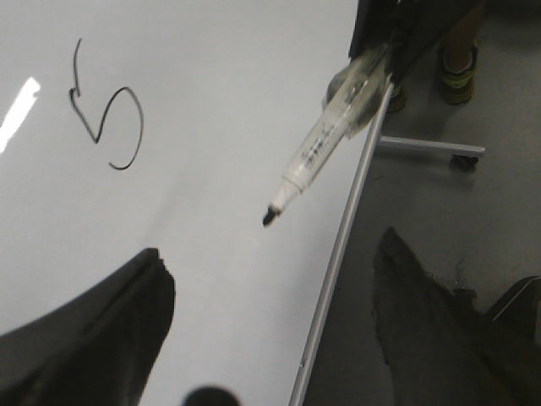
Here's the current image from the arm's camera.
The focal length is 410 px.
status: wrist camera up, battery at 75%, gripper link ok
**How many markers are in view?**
There is one marker in view.

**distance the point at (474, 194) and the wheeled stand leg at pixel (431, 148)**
178 mm

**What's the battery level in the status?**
The battery is at 75%.

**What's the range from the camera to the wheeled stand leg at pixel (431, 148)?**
1191 mm

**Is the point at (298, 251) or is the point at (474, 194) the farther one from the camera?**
The point at (474, 194)

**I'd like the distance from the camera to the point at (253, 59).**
446 mm

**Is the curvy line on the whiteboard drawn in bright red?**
No, the curvy line on the whiteboard is black.

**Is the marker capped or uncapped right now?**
Uncapped, tip exposed

